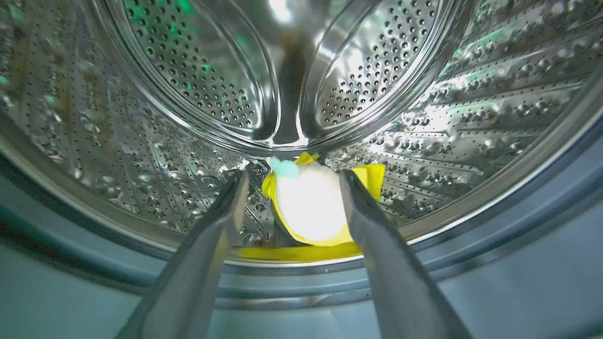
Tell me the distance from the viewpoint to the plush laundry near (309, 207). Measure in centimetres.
It's roughly 18.0 cm from the lens.

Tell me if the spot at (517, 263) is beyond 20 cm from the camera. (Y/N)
N

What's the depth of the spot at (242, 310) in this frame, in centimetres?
That's 16.0 cm.

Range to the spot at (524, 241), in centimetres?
I'd estimate 13.5 cm.

